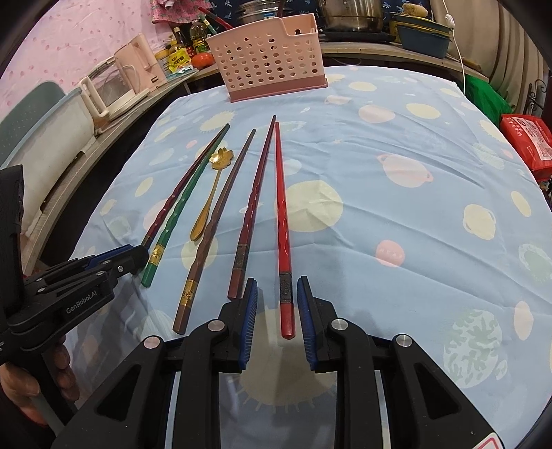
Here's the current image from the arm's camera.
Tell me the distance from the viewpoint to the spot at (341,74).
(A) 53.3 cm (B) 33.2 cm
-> (B)
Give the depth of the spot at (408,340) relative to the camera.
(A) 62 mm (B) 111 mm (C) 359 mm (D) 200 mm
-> (A)
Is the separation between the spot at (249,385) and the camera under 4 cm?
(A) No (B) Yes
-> (A)
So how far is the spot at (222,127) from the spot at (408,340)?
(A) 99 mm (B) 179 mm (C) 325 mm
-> (C)
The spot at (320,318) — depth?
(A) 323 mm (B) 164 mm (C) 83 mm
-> (C)
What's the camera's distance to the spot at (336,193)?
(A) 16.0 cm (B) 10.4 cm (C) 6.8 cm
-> (A)
